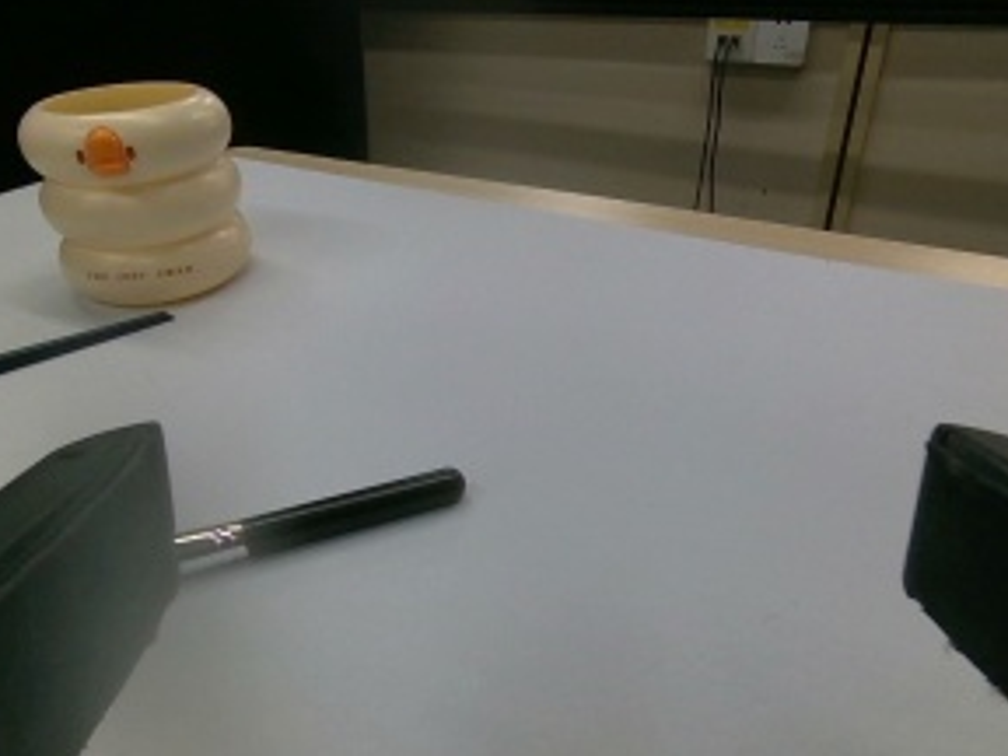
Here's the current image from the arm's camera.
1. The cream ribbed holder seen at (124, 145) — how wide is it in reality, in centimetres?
10 cm or so.
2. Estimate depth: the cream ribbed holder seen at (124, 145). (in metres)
Somewhere near 0.35 m.
